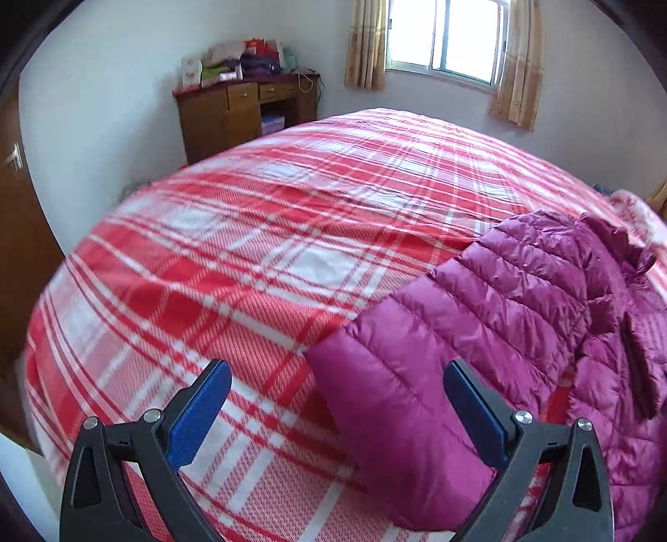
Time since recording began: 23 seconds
**Question:** the depth at the cluttered wooden desk at (x=246, y=112)?
**Answer:** 1313 mm

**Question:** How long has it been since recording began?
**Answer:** It has been 23 seconds since recording began.

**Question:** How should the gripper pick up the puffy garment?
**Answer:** Pinch a fold of the soft fabric gently and lift slowly so it doesn't snag or tear.

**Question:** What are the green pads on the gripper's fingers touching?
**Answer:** The pads on the gripper's fingers are blue, not green, and they don't appear to be gripping anything.

**Question:** please estimate depth for pixel (x=543, y=263)
**Answer:** 191 mm

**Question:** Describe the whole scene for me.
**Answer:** This is a bedroom seen through a wide-angle camera, with a two-fingered gripper in the foreground over a bed with checked bedding and a quilted garment on it. A desk with assorted items on top stands in the far corner, near a curtained window. Part of a door is visible at the left edge.

